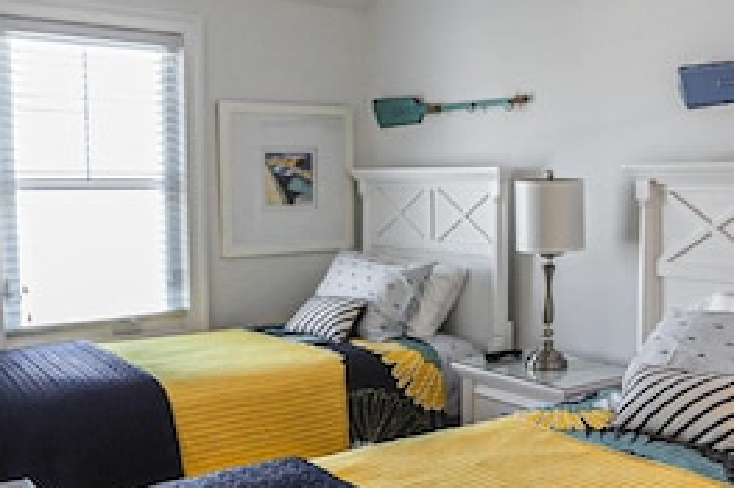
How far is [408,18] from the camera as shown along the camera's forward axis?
4648 millimetres

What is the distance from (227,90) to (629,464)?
9.70ft

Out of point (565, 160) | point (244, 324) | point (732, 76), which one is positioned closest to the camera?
point (732, 76)

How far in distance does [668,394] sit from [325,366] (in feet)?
4.82

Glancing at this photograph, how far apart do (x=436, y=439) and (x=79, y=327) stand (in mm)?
2259

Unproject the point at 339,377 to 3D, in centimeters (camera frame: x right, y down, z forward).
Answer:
(-9, 50, 353)

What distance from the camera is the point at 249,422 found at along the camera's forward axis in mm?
3320

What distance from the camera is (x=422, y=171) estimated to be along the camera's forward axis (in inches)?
171

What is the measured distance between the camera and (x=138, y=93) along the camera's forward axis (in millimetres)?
4419

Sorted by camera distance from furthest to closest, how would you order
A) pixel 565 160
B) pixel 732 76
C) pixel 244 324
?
pixel 244 324 > pixel 565 160 > pixel 732 76

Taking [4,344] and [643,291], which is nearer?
[643,291]

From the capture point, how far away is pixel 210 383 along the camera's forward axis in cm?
334

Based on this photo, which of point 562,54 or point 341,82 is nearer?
point 562,54

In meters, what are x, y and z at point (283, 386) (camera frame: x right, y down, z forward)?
(-0.29, 0.51, 3.43)

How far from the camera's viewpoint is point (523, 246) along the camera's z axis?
3400 mm

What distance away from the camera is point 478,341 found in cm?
408

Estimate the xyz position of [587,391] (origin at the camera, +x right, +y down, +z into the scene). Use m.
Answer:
(0.76, 0.51, 3.17)

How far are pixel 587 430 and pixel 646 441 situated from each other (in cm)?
21

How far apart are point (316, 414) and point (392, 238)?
1397 mm

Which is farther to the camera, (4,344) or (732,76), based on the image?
(4,344)

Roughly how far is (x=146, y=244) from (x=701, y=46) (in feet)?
8.49

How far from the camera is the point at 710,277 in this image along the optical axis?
3019mm

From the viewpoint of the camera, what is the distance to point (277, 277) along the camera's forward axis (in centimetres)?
476
